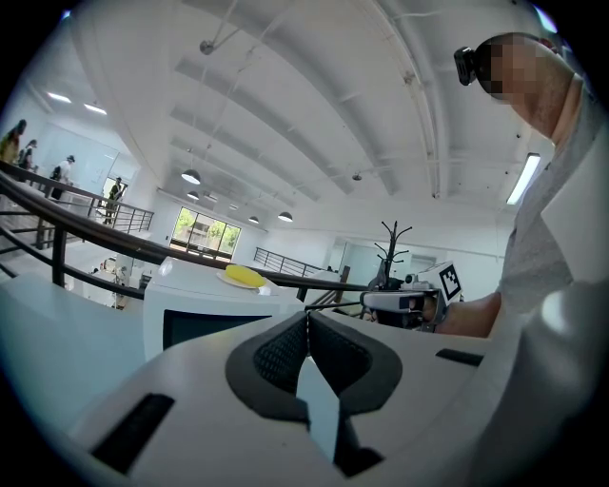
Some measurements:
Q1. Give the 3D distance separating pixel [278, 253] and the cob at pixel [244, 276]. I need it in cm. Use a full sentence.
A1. Taking depth into account, pixel [278, 253] and the cob at pixel [244, 276] are 601.1 cm apart.

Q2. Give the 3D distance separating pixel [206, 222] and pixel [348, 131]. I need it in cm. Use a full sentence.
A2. Taking depth into account, pixel [206, 222] and pixel [348, 131] are 696.1 cm apart.

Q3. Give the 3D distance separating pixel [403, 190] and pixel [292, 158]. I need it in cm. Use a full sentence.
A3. Taking depth into account, pixel [403, 190] and pixel [292, 158] are 326.2 cm apart.

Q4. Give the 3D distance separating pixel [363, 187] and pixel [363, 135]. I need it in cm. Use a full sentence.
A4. Taking depth into account, pixel [363, 187] and pixel [363, 135] are 200.7 cm apart.

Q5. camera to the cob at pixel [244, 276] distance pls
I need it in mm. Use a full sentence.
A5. Seen from the camera, the cob at pixel [244, 276] lies at a depth of 448 mm.

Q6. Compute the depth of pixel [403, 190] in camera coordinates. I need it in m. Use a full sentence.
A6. In camera coordinates, pixel [403, 190] has a depth of 3.412 m.

